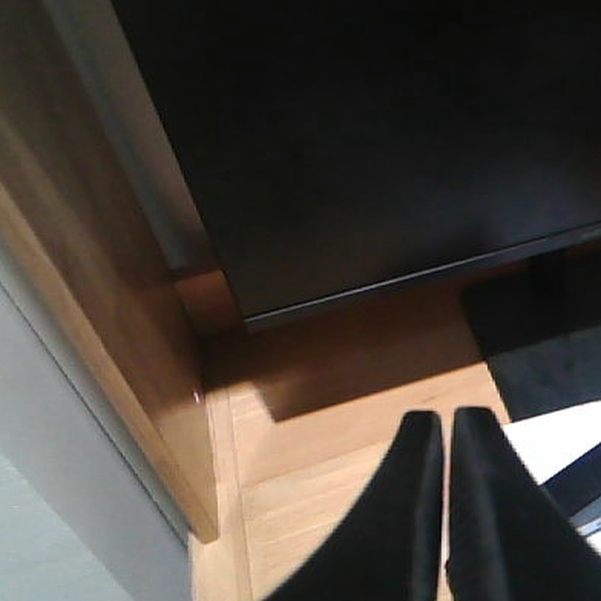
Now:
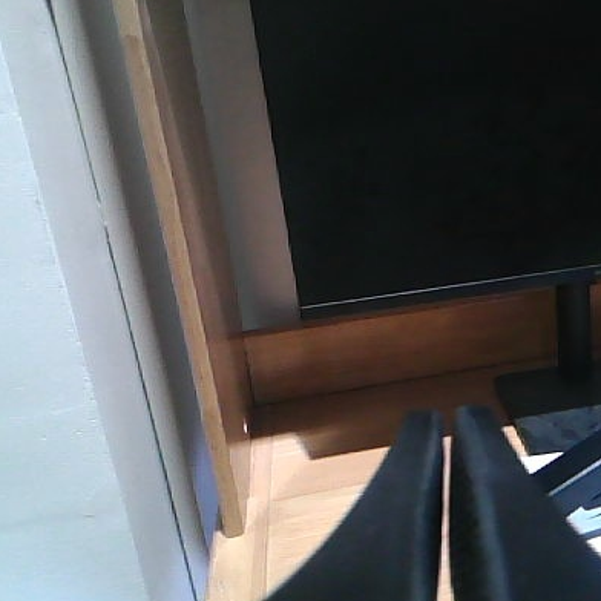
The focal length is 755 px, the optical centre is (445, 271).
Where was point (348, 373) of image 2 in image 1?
hidden
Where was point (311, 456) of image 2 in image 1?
[275, 417]
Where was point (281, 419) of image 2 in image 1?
[233, 363]
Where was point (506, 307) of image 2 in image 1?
hidden
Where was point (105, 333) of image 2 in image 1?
[13, 390]
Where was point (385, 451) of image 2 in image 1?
[353, 404]
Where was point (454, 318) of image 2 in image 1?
hidden
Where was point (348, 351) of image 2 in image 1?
hidden
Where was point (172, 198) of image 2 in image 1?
[57, 285]
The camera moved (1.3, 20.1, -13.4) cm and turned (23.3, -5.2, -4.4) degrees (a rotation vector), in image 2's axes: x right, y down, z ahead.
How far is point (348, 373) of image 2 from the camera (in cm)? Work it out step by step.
In image 1: hidden, so can't triangulate
Depth by eye: about 83.6 cm
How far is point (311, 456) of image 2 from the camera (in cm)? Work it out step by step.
In image 1: (275, 417)
Lens distortion: small
Corrected for the turn = (275, 417) rotated by (-23.3, 5.2, 4.4) degrees = (297, 764)
Disparity in y = 764 - 456 = 308 px
Pixels from centre = 764 - 271 = 493 px
Depth = (focal length * move down - pixels from centre * move ahead) / disparity = (755 * 20.1 - 493 * (-13.4)) / 308 = (15175.5 - (-6606.2)) / 308 = 21781.7 / 308 = 70.7 cm
